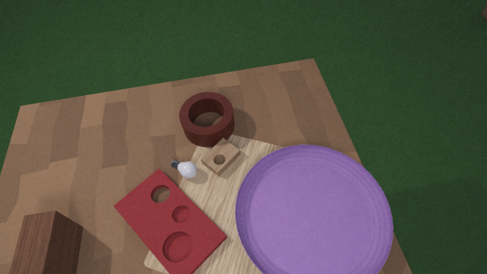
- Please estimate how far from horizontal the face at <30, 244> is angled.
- about 0°
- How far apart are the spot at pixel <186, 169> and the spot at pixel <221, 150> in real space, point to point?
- about 8.2 cm
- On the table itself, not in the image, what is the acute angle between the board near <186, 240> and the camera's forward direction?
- about 42°
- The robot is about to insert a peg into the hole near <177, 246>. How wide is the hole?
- about 5.2 cm
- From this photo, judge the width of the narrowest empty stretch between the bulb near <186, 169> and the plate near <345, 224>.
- about 9.5 cm
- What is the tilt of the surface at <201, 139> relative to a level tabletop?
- about 90°
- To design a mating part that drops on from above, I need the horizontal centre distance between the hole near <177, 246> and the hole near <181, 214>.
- about 5.7 cm
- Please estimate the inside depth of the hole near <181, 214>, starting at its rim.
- about 0.9 cm
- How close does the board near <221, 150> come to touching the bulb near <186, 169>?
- about 1.5 cm
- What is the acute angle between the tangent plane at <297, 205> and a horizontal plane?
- about 0°
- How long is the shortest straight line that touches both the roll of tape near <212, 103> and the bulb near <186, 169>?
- about 5.0 cm
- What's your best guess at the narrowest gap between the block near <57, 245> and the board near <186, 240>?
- about 6.5 cm
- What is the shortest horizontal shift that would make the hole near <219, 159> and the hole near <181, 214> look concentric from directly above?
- about 12.8 cm
